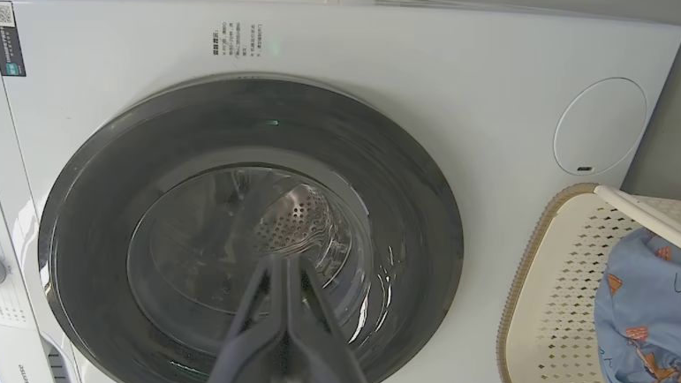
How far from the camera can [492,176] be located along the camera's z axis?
1.644 feet

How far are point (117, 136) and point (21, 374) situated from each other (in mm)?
442

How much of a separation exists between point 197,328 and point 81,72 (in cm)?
34.6

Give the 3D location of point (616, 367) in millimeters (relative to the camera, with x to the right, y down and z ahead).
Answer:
(246, 159, 427)

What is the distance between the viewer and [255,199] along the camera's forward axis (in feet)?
1.69

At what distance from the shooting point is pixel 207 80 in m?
0.39

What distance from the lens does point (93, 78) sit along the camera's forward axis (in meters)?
0.38

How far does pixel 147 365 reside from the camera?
1.685ft

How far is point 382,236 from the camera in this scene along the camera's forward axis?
0.49 m

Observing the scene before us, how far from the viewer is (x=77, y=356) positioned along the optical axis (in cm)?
51.7

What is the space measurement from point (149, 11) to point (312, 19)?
0.468ft

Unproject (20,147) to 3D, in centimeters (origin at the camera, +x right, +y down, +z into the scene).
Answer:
(-32.2, -4.5, 39.6)

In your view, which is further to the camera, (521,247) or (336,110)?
(521,247)

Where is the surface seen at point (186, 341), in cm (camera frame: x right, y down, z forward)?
(-19.9, 19.5, 54.2)

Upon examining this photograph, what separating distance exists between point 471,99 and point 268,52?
204 mm

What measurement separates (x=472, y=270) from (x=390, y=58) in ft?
0.93

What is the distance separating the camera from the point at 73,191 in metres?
0.38

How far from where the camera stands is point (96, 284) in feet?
1.47

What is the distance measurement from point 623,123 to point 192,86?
44.1cm
